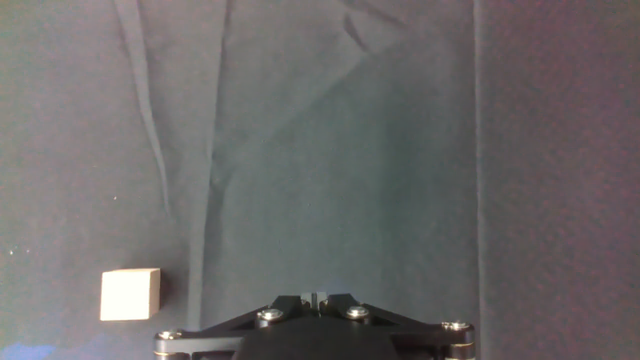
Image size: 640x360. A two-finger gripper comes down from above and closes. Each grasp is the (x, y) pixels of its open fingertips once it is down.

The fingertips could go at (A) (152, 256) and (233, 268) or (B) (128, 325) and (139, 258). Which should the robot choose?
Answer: B

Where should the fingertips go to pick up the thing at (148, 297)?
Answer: [[96, 292], [175, 290]]

